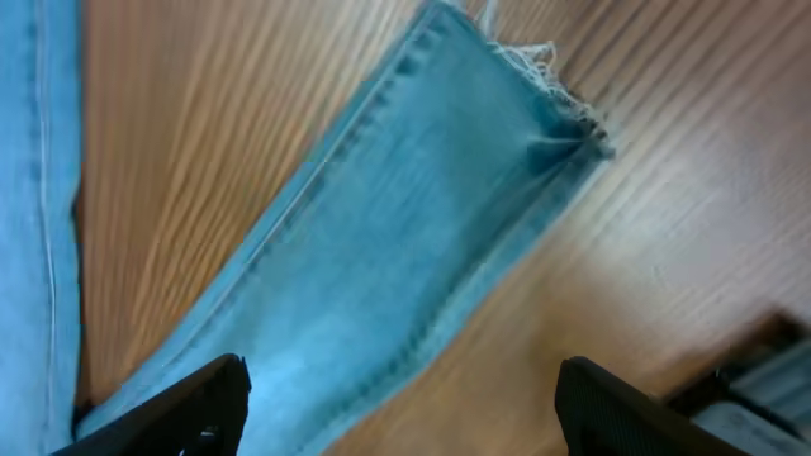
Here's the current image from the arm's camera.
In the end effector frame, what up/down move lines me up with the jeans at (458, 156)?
1.2 centimetres up.
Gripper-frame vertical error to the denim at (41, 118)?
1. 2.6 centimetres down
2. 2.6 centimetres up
2.
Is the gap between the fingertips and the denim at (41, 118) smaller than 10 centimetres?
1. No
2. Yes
1.
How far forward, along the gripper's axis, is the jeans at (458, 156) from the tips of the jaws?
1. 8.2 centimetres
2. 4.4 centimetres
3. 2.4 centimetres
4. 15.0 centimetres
4.
